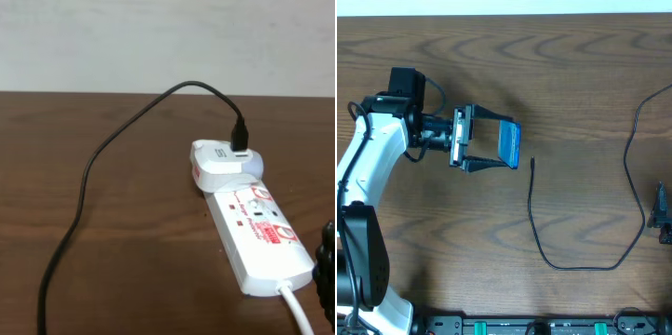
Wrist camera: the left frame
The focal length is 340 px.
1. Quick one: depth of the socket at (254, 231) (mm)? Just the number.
298
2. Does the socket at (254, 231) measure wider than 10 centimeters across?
no
